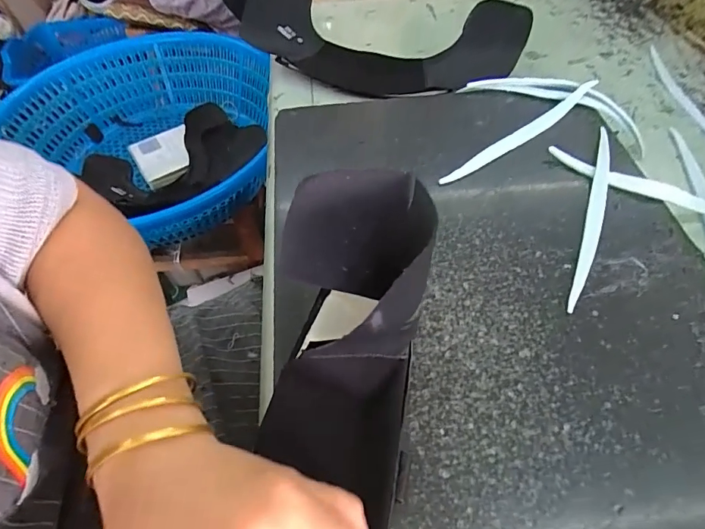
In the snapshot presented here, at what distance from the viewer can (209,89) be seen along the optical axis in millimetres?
951

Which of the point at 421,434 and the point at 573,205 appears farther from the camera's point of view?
the point at 573,205

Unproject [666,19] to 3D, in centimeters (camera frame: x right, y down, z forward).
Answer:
(42.9, -33.5, 58.6)

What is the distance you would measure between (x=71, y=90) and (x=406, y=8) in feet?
2.28

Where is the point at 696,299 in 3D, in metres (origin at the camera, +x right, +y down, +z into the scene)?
(0.223, 0.023, 0.279)

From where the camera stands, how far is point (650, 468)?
22.2 centimetres

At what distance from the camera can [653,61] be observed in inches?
20.22

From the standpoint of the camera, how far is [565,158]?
35.6cm

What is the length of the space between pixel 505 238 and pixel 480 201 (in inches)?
1.47

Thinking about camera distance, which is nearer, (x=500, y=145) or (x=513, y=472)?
(x=513, y=472)

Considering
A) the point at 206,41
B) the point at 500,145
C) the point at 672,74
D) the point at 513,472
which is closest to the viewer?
the point at 513,472

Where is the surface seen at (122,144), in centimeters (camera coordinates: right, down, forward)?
(-48.9, -25.5, 91.2)

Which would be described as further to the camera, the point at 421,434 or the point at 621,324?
the point at 621,324

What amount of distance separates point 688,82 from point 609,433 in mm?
462

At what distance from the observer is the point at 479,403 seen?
0.799 ft

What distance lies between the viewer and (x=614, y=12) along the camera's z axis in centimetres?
59.6

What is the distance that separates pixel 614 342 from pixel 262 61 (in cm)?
80.3

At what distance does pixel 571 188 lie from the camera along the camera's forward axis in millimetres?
345

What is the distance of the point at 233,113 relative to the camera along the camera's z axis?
36.54 inches

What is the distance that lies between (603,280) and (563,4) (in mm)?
525

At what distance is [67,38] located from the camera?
182.1cm

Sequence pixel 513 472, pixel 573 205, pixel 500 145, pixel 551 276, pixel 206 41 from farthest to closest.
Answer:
pixel 206 41, pixel 500 145, pixel 573 205, pixel 551 276, pixel 513 472

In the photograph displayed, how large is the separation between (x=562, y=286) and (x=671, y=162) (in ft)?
0.74
